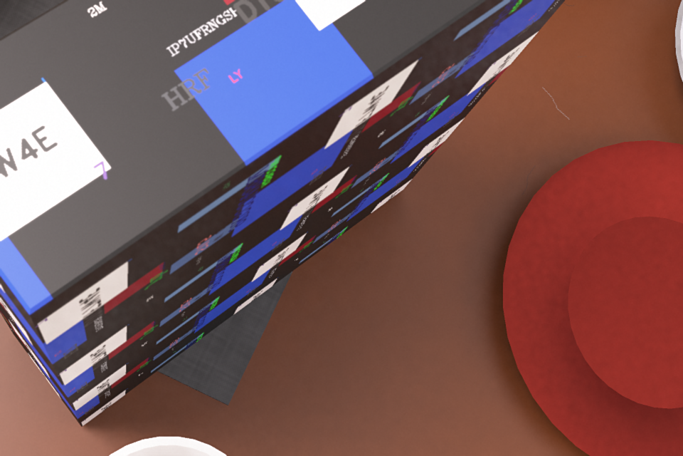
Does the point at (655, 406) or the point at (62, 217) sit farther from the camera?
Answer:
The point at (655, 406)
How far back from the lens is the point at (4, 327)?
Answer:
49.6 centimetres
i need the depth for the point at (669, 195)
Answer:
56.7 centimetres
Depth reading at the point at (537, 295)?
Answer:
53.7 centimetres
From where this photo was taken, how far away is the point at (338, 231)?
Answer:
50.9 centimetres
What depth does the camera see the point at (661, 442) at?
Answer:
53.0 centimetres
